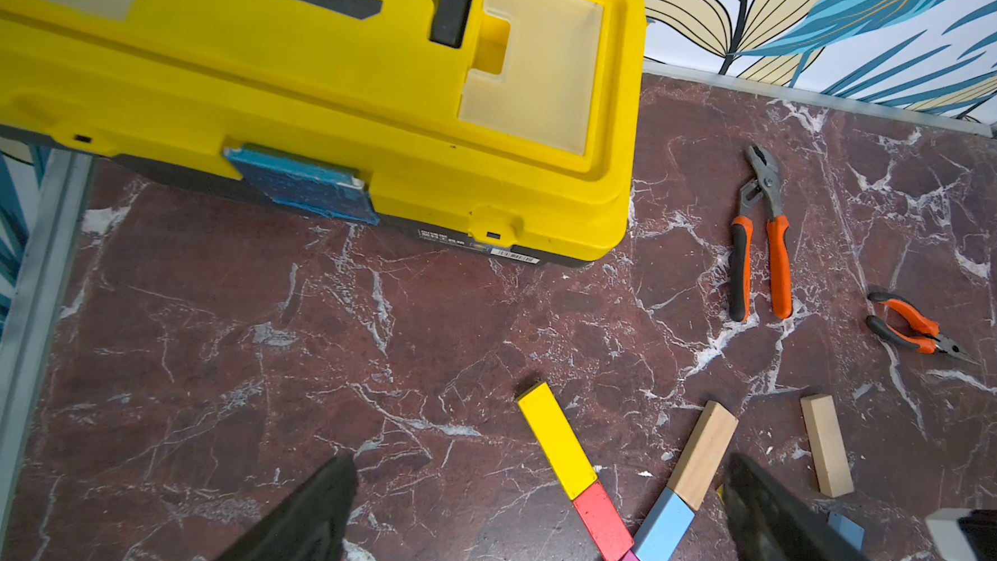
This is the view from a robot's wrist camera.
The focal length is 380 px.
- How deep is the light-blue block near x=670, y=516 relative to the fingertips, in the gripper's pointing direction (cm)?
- About 14 cm along the axis.
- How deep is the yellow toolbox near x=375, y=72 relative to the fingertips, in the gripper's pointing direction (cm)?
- About 14 cm along the axis.
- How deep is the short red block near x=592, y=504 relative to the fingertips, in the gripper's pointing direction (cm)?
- About 14 cm along the axis.
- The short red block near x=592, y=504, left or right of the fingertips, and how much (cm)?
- Estimate: 5 cm to the right.
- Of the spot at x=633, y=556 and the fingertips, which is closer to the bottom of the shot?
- The spot at x=633, y=556 is nearer the bottom of the shot than the fingertips.
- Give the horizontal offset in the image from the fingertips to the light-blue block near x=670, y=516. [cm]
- Approximately 12 cm to the right.
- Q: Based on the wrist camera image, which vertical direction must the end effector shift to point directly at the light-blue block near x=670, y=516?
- In the picture, down.
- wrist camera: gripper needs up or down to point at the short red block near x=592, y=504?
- Camera frame says down.
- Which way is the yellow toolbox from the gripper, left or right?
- Should be left.
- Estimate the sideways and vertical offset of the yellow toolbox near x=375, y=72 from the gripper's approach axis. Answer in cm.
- The gripper should go 8 cm to the left and 8 cm up.
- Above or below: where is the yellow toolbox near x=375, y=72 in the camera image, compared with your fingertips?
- In the camera image, the yellow toolbox near x=375, y=72 is above the fingertips.
